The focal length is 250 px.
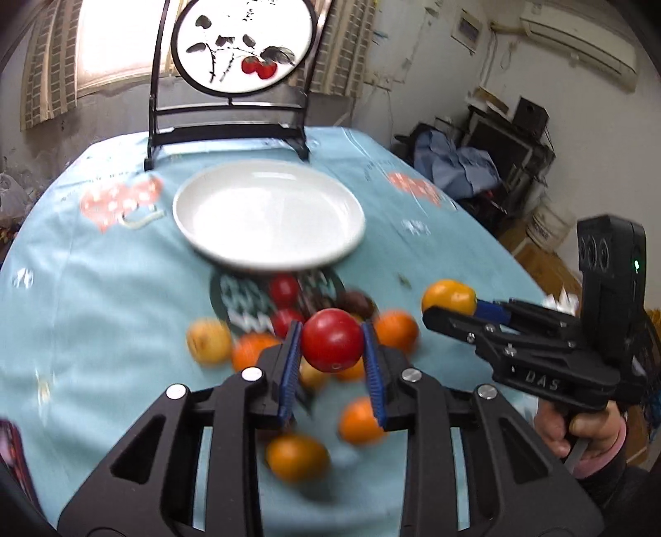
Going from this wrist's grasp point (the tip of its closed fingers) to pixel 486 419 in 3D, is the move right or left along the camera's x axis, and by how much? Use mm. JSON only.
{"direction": "right", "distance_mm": 42}

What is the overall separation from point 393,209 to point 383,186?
90mm

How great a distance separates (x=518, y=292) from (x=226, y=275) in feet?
1.467

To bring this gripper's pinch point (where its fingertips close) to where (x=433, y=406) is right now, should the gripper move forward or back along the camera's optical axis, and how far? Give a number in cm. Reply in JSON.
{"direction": "back", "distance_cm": 7.2}

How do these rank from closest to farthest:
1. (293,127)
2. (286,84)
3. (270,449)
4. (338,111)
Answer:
(270,449) < (293,127) < (286,84) < (338,111)

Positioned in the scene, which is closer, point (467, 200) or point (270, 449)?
point (270, 449)

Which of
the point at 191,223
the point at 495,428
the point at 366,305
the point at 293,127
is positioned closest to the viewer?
the point at 495,428

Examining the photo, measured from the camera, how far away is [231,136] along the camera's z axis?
0.482 meters

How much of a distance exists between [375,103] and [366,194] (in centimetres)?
104.9

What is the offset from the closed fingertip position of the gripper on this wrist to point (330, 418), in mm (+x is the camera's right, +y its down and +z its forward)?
(0, 90, 44)

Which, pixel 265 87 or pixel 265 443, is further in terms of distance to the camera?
pixel 265 87

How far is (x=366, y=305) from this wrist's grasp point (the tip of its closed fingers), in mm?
104

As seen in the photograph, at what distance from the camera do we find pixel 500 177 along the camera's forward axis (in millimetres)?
1148

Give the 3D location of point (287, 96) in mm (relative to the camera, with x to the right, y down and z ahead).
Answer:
(-201, -766, 984)

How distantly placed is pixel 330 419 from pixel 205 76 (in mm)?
602

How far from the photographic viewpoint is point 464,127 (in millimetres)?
1369

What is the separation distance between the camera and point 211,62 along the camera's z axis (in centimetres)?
35.4

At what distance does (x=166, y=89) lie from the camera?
2.342 ft

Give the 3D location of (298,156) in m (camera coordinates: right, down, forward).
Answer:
(-0.075, -0.243, 0.547)

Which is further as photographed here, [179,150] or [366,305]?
[179,150]

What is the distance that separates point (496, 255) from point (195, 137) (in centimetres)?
66.7

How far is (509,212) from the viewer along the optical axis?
35.49 inches

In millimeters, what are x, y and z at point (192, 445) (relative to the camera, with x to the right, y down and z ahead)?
(-39, 52, 50)

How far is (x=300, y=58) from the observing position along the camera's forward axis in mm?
397

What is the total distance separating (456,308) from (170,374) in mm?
227

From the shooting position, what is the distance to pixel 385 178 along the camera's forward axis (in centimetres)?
52.3

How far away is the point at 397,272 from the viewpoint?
0.321 meters
